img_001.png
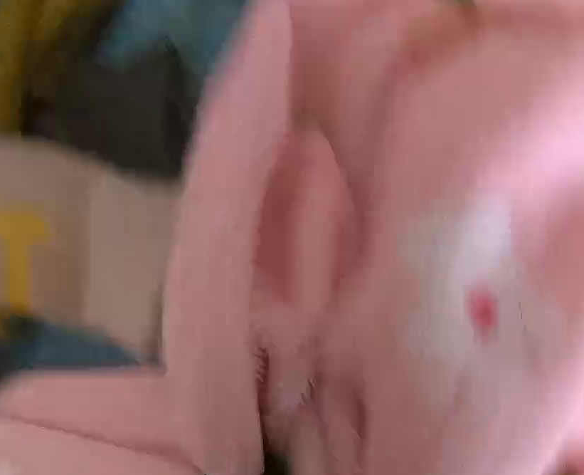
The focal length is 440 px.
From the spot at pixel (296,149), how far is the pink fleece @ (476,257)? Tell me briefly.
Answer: 0.063 m or so.
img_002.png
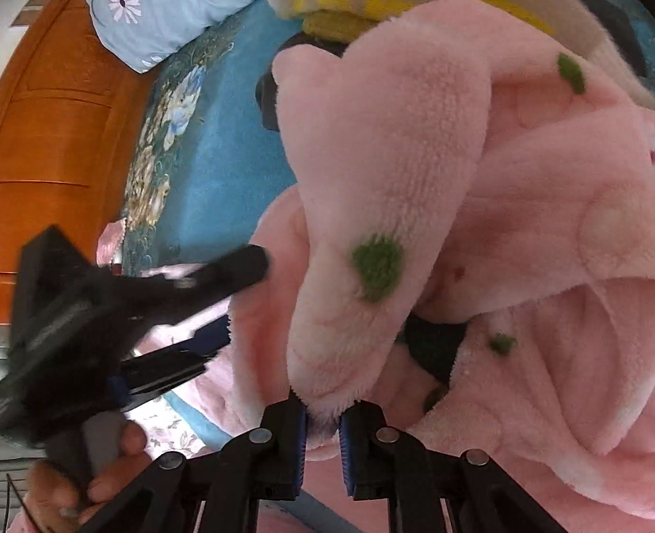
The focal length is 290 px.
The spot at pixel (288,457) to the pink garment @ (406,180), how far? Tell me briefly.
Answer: It's about 0.087 m.
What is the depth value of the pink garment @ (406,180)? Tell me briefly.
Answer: Close to 0.078 m.
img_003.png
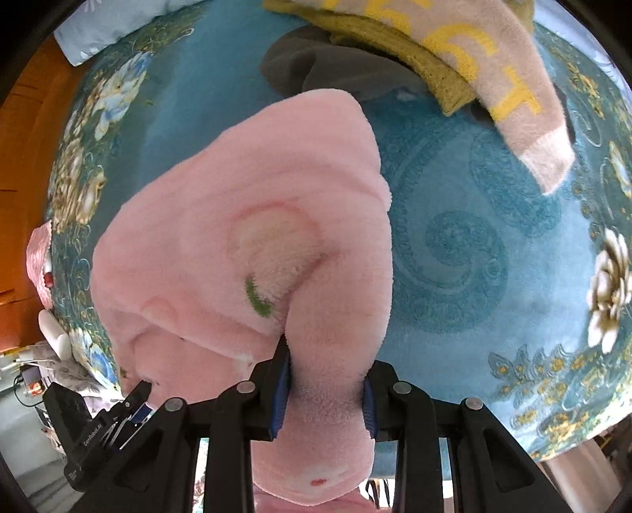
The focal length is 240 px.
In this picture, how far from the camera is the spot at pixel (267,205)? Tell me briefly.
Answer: Roughly 0.124 m from the viewpoint.
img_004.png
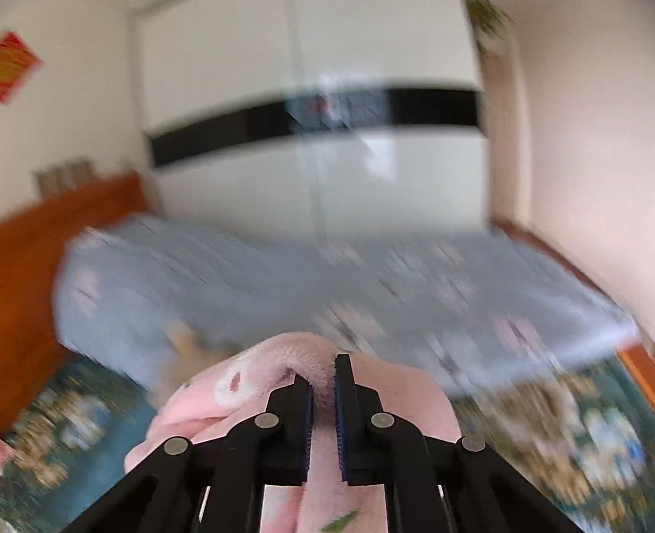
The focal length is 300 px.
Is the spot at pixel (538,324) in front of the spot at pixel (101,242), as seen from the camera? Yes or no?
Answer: Yes.
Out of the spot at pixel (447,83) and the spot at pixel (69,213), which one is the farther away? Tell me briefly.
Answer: I'd go with the spot at pixel (447,83).
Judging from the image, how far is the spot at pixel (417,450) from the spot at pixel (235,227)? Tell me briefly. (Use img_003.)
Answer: 0.134 m
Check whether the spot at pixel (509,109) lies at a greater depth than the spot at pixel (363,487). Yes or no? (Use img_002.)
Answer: Yes.
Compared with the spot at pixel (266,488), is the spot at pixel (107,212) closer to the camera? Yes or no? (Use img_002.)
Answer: No.
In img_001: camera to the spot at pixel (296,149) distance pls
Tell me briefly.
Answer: I'd estimate 0.138 m.
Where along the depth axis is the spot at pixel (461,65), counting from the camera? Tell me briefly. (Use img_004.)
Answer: I'd say 1.086 m.
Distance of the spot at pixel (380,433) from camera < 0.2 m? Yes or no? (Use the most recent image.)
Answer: Yes.
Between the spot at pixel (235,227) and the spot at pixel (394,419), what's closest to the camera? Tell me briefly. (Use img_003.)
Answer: The closer one is the spot at pixel (394,419).
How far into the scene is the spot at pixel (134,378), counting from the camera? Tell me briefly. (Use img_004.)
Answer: 0.635 m, roughly.
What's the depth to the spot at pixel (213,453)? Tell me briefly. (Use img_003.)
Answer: 0.046 m, roughly.
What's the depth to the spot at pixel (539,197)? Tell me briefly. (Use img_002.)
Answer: It's roughly 0.096 m from the lens.
